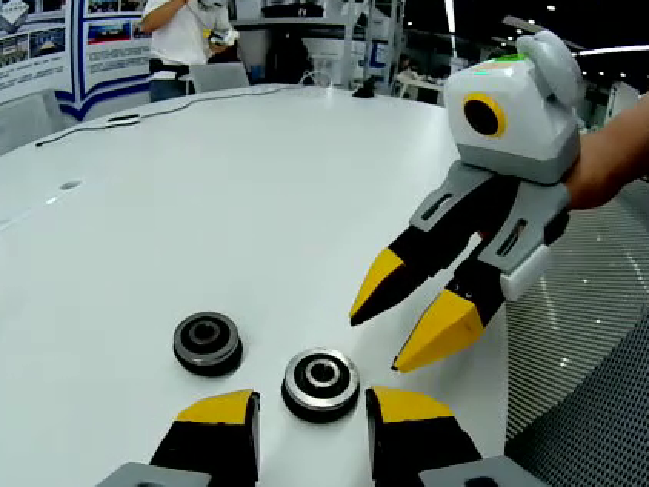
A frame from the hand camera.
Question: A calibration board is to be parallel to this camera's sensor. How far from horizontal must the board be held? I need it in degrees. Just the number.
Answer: 57

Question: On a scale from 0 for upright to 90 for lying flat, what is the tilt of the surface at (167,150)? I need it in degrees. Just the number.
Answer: 90

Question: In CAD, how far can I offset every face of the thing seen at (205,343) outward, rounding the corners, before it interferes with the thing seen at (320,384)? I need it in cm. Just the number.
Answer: 3.4

